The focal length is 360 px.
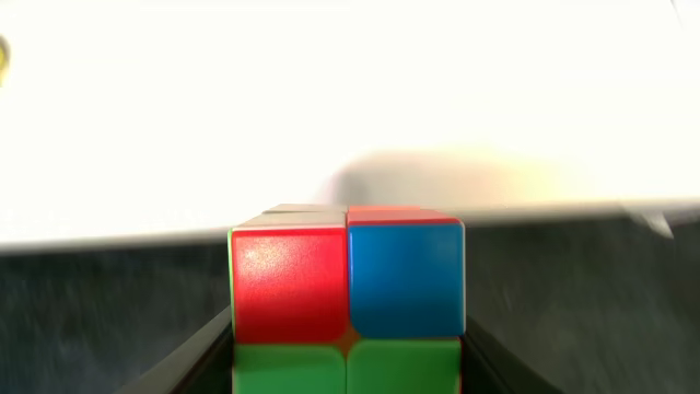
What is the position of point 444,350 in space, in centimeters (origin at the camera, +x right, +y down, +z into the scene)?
(2.2, 3.4, 8.0)

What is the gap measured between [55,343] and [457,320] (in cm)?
28.9

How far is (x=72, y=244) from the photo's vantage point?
266mm

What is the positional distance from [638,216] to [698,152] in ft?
0.206

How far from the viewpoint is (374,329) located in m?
0.081

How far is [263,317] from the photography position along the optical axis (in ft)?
0.263

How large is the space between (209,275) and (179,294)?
0.024 meters

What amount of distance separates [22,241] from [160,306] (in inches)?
4.54

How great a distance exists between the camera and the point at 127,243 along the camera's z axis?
0.268 meters

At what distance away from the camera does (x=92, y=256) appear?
0.866 feet

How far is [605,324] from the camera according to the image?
0.270m

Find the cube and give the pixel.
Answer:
(348,296)

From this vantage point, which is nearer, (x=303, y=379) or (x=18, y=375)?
(x=303, y=379)

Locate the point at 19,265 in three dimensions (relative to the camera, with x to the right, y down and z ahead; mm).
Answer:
(-240, 47, 259)

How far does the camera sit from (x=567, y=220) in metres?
0.294

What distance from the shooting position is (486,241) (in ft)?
0.935

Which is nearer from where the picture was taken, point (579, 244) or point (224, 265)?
point (224, 265)

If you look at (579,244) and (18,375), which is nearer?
(18,375)
